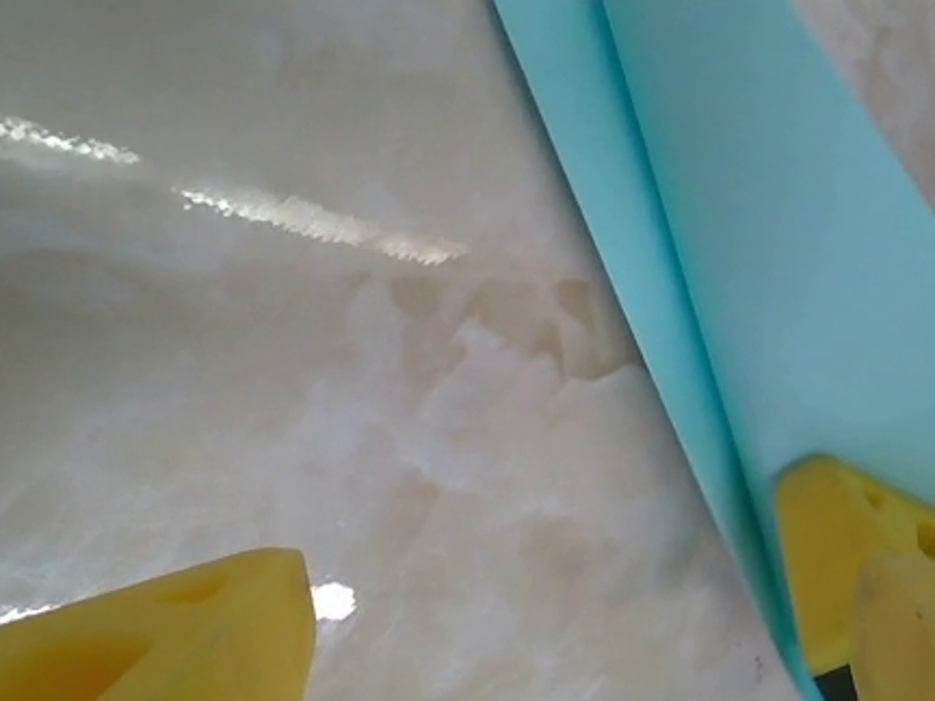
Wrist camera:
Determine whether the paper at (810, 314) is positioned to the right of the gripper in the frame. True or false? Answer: true
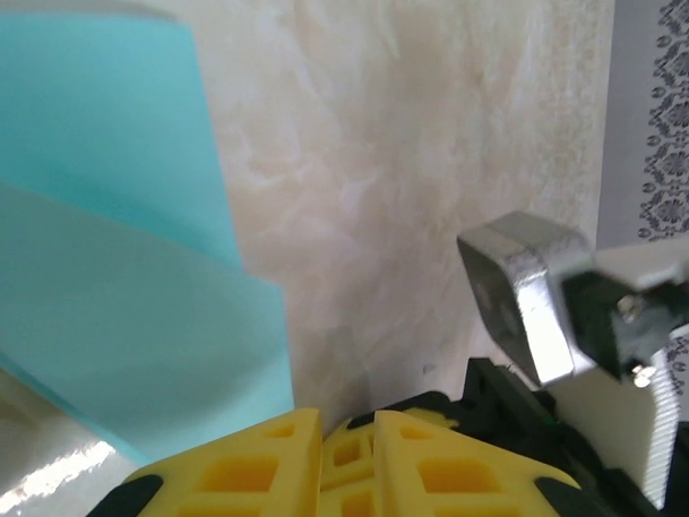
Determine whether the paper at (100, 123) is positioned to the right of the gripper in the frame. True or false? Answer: false
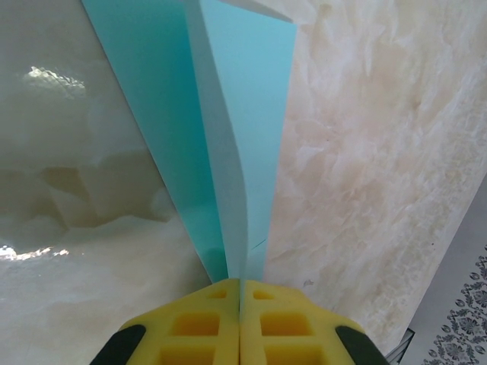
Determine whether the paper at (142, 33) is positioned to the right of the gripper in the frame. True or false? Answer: false
